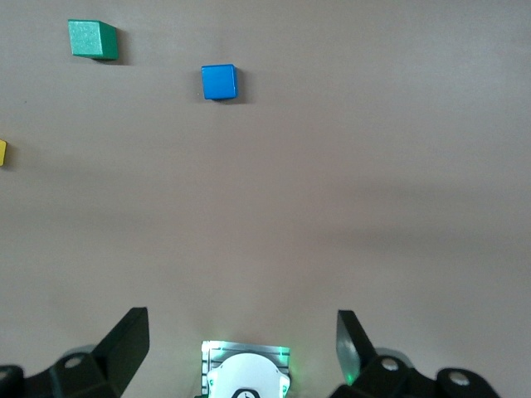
the deep-blue cube at pixel (220, 80) offset from gripper (L/R): 2.3 inches to the left.
Wrist camera up/down from the gripper axis toward the deep-blue cube at pixel (220, 80): Up.
axial distance tip to the deep-blue cube at pixel (220, 80): 14.3 inches.
